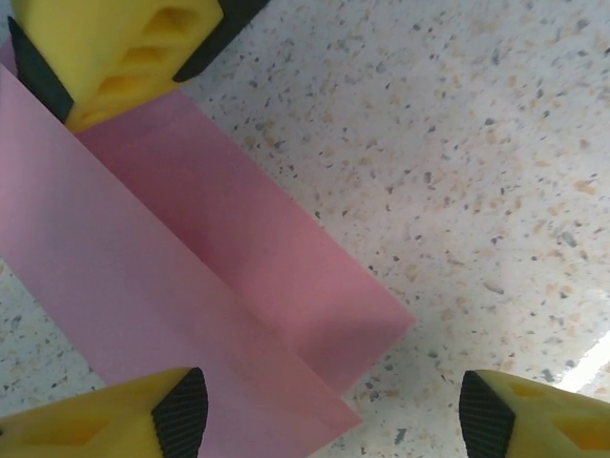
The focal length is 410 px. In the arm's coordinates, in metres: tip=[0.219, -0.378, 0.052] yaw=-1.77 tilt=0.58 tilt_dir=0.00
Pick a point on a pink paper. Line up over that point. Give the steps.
Pink paper: at (133, 299)
Spot straight below the gripper: (349, 357)
Gap right in the image ≈ -0.076 m
Gap up in the image ≈ 0.017 m
Image right, in the arm's axes = (cos(yaw), sin(yaw)) = (cos(-1.77), sin(-1.77)) = (-0.198, -0.980)
Image up, in the arm's axes = (-sin(yaw), cos(yaw)) = (0.980, -0.198)
Move = gap right · image right + gap up · image up = -0.076 · (-0.198, -0.980) + 0.017 · (0.980, -0.198) = (0.032, 0.071) m
Goal = tip + move = (0.219, -0.378) + (0.032, 0.071) = (0.251, -0.307) m
Distance to move = √(0.032² + 0.071²) = 0.078 m
Lined up to begin with (within 0.02 m)? 0.078 ≥ 0.02, so no
